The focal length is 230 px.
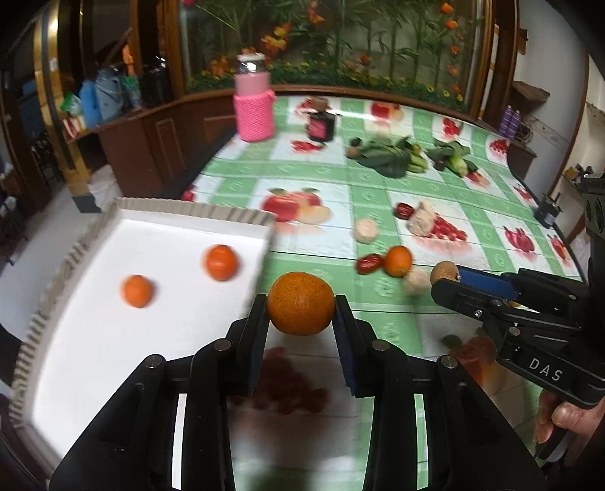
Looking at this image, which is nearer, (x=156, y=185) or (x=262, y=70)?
(x=262, y=70)

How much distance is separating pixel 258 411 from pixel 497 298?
0.18 m

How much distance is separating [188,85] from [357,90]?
96.2 centimetres

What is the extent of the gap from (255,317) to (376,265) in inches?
6.17

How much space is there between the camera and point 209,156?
386mm

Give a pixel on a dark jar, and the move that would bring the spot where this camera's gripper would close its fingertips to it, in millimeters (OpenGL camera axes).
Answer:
[321,124], offset (44, 277, -284)

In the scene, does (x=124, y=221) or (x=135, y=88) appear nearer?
(x=124, y=221)

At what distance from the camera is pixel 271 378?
158 millimetres

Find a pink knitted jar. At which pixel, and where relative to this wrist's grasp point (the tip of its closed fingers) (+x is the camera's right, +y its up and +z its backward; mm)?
[254,113], offset (-87, 293, -261)

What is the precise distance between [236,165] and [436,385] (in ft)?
1.30

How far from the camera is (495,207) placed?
1.074ft

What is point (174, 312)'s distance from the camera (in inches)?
7.13

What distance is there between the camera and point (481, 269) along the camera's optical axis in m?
0.23

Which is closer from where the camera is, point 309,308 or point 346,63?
point 309,308

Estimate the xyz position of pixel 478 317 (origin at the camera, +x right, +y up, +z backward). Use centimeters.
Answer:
(10.3, -4.1, -10.1)

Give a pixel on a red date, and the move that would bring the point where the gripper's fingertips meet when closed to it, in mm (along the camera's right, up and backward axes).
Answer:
(369,263), offset (68, 19, -91)

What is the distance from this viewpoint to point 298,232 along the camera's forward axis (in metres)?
0.27

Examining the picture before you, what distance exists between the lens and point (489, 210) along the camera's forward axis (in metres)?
0.32

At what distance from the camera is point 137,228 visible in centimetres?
24.4

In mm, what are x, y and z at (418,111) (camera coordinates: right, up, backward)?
(312, 355, -479)
